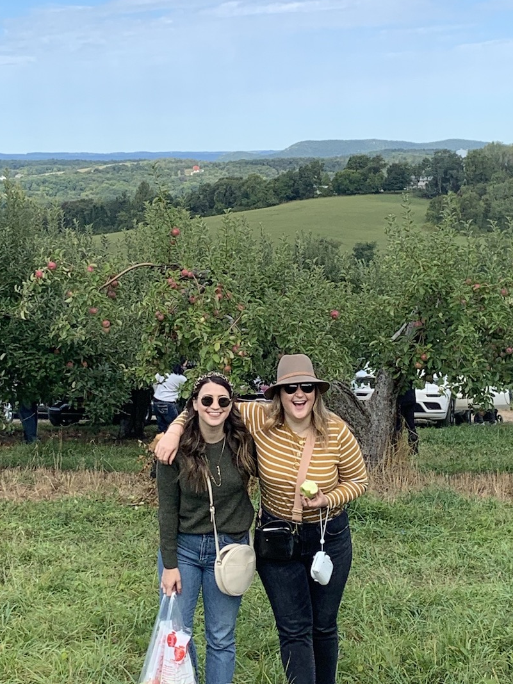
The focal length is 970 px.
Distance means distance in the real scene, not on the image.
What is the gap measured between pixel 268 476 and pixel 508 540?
196 inches

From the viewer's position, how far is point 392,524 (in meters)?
10.1

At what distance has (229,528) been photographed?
192 inches

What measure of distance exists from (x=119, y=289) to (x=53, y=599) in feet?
19.0

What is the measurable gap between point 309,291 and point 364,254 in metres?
47.0

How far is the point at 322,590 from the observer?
5015mm

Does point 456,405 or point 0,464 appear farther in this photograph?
point 456,405

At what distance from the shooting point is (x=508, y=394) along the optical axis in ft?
90.3

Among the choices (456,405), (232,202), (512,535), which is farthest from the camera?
(232,202)

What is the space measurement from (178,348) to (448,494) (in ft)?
12.0

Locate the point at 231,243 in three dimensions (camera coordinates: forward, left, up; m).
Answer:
(12.13, 0.31, 1.23)

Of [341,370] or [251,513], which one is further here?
[341,370]

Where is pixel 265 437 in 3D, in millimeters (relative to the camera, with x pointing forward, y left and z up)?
(4994, -46, -489)

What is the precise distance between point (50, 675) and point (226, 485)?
157 centimetres

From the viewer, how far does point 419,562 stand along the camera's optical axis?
8.39 meters

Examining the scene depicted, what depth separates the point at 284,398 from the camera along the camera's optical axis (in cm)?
495

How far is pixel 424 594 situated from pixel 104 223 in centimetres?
5239

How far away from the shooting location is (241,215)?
1883 centimetres

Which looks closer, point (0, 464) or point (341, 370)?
point (341, 370)

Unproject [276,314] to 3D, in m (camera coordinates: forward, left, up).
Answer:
(12.49, -0.26, 0.35)

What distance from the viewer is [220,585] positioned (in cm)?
483

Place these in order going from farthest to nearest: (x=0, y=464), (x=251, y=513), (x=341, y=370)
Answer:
(x=0, y=464), (x=341, y=370), (x=251, y=513)

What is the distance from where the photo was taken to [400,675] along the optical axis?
225 inches
